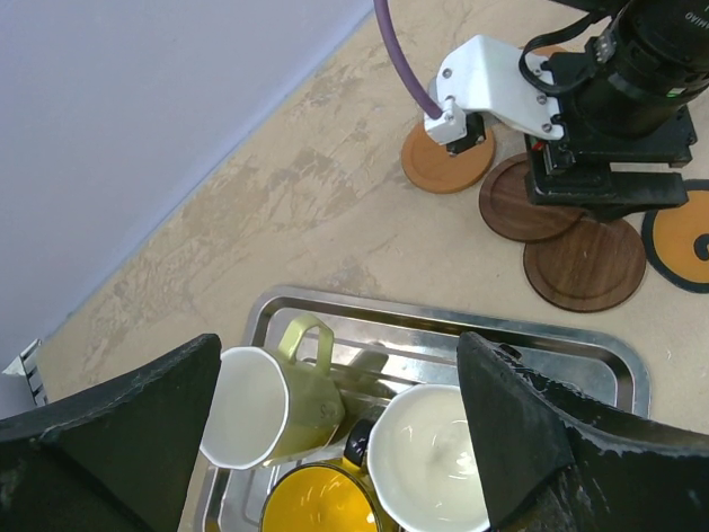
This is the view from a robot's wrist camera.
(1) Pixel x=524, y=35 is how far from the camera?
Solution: 43.7 cm.
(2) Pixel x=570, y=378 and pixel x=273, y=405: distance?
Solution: 22.7 cm.
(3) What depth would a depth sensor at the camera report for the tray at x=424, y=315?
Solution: 38.9 cm.
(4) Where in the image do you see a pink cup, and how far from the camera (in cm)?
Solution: Pink cup not visible.
